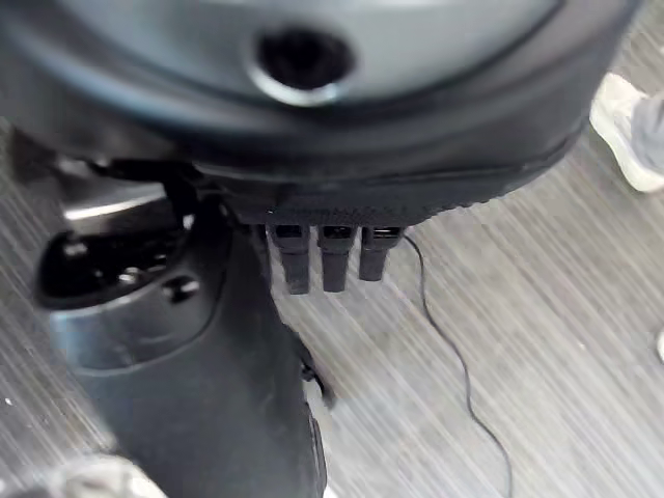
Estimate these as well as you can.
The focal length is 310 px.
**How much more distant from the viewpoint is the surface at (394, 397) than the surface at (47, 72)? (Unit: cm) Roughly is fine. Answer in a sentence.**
The surface at (394, 397) sits 66cm further back.

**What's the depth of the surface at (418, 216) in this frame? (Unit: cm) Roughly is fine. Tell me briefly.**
Depth: 9cm.

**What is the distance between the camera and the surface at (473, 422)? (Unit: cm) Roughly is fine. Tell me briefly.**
About 71cm.

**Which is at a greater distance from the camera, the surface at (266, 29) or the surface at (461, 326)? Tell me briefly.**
The surface at (461, 326).

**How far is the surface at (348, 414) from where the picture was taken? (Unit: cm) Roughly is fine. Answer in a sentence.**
That's 70cm.

